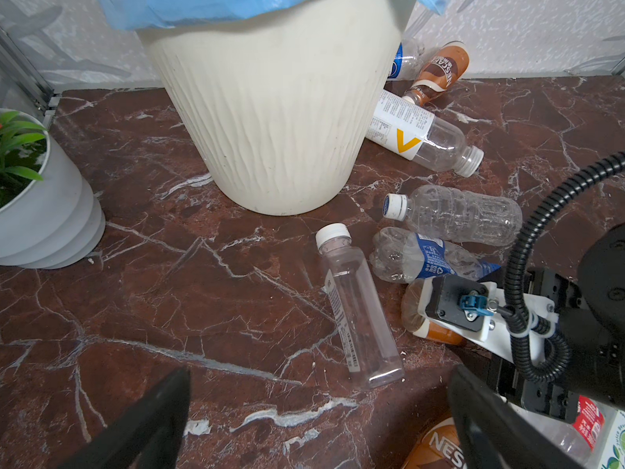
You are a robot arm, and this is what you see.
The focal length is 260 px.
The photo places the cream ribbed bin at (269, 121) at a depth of 8.4 inches.
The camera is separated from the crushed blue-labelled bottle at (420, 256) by 11.6 inches.
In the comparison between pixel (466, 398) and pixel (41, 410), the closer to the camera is pixel (466, 398).
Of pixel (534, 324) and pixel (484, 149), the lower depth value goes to pixel (534, 324).
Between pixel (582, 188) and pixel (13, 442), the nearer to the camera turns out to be pixel (582, 188).
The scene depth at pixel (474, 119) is 18.6 inches.
